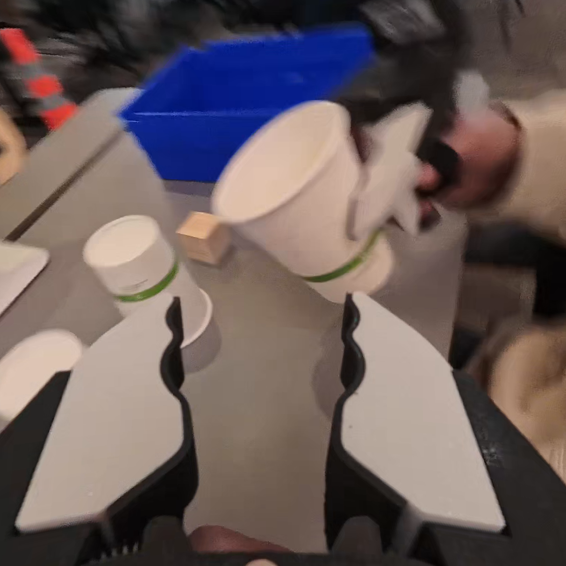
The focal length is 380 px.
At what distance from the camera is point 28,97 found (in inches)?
125.42

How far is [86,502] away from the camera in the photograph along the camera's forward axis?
5.7 centimetres

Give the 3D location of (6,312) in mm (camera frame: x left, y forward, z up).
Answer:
(332, 434, -39)

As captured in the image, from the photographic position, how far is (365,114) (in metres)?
0.282

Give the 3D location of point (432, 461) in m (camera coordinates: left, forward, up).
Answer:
(-0.027, 0.067, -0.033)

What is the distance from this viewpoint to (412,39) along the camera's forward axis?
0.904ft

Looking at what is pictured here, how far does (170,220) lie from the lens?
1.660 feet

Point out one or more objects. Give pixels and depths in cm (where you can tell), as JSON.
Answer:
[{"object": "blue bin", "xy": [245, 102]}, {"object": "bare wooden cube", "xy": [204, 243], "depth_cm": 41.5}]

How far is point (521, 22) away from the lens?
2.478 meters

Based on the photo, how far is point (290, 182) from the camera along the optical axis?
0.236m

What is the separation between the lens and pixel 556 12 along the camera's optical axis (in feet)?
8.139
